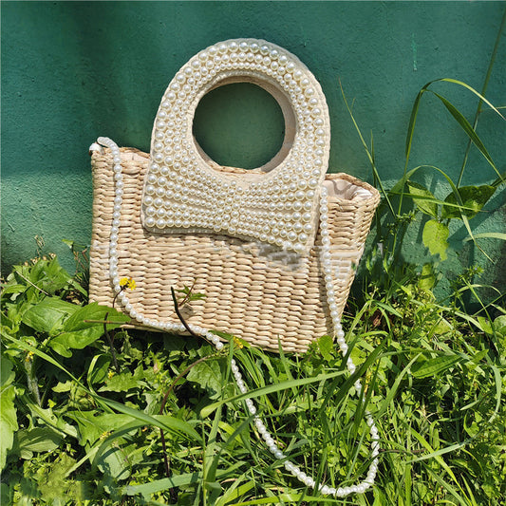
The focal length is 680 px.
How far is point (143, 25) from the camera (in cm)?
66.3
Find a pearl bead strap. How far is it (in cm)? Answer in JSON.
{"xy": [220, 345], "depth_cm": 66.1}
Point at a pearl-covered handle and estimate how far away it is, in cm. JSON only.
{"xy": [252, 191], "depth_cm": 64.2}
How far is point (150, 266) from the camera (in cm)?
66.7
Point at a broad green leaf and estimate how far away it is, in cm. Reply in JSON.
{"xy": [85, 327], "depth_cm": 61.7}
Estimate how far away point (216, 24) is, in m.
0.653
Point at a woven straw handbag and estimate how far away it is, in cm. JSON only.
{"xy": [234, 225], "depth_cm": 64.7}
